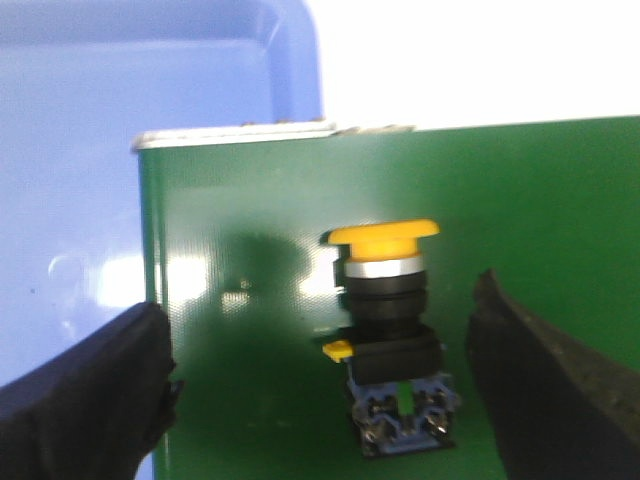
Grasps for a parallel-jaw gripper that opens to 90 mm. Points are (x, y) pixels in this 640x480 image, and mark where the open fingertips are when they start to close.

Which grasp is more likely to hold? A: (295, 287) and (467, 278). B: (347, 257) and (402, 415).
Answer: A

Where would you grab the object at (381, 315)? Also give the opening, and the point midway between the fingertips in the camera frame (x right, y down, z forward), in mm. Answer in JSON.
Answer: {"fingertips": [[293, 343], [453, 327]], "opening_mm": 56, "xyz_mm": [18, 40, 170]}

